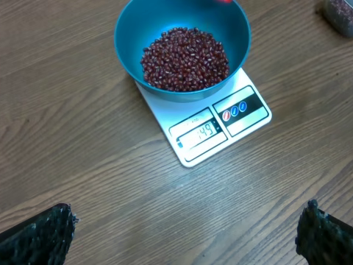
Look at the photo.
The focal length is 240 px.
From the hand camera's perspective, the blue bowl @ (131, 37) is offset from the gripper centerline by five centimetres up.
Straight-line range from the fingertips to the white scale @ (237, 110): twenty-seven centimetres.
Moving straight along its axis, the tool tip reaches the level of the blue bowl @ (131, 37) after twenty-eight centimetres.
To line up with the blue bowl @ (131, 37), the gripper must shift left.
